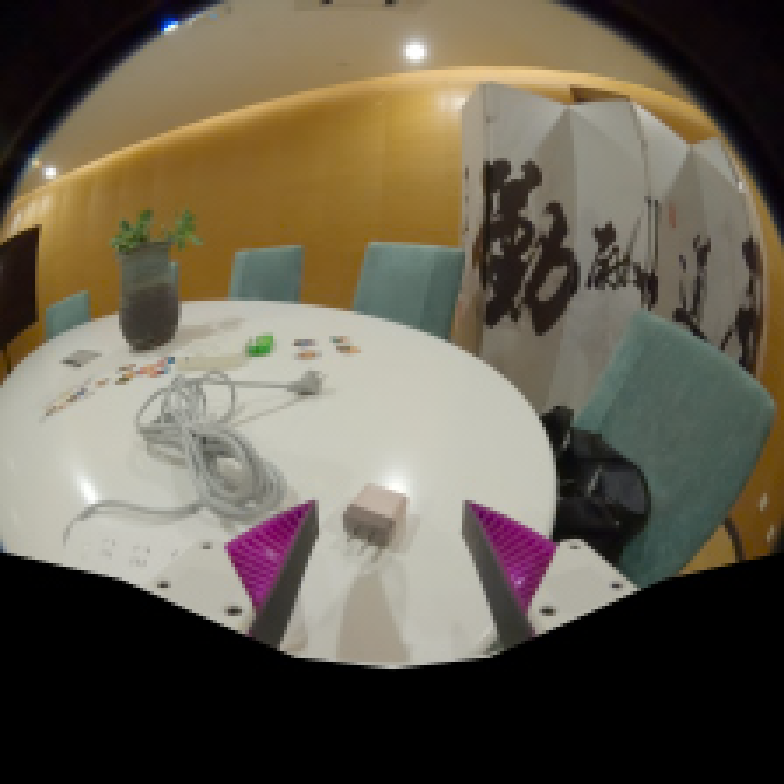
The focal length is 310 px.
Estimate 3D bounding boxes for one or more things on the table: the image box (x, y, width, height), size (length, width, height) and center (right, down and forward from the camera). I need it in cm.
- beige power adapter: [343, 483, 63, 63], [4.4, 3.7, 2.9], [-1.3, 10.1, 23.8] cm

